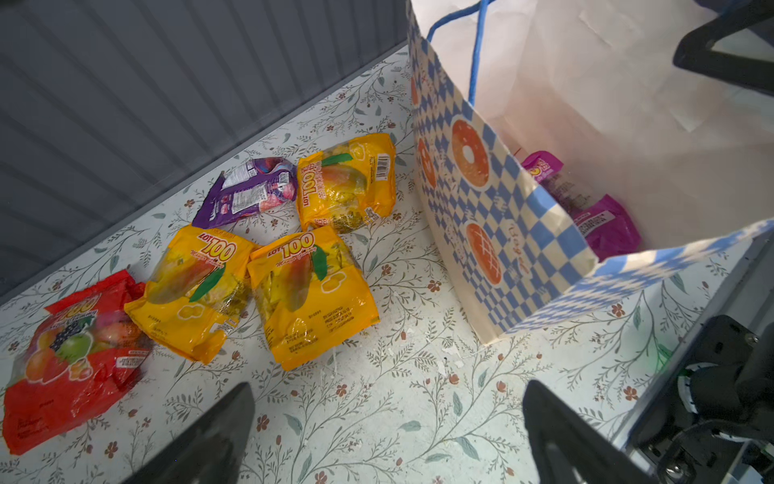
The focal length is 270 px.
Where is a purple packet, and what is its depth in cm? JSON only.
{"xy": [251, 192], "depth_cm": 44.5}
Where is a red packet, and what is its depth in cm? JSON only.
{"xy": [71, 356], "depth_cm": 33.9}
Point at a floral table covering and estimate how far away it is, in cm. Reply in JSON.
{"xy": [398, 335], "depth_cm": 37.1}
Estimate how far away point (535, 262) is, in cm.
14.1
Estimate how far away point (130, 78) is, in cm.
41.8
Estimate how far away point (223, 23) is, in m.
0.449
